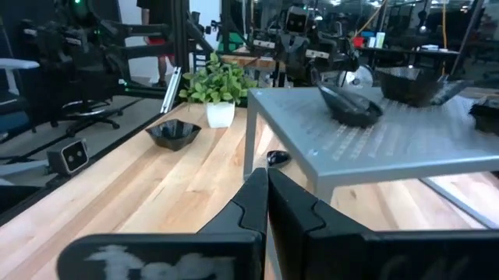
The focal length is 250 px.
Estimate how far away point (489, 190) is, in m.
0.44
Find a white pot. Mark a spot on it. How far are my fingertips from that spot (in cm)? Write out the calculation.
Where the fingertips would meet: pixel (273, 183), depth ~ 10.9 cm
White pot: pixel (220, 114), depth ~ 59.0 cm
Ahead = object depth - fingertip depth = 59.0 - 10.9 = 48.1 cm
Right of the fingertips ~ -7.6 cm
Down from the fingertips ~ -7.9 cm
Total distance = sqrt(ahead**2 + right**2 + down**2) = sqrt(48.1**2 + (-7.6)**2 + (-7.9)**2) = 49.3 cm
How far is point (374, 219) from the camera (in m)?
0.36
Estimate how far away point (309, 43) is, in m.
0.56
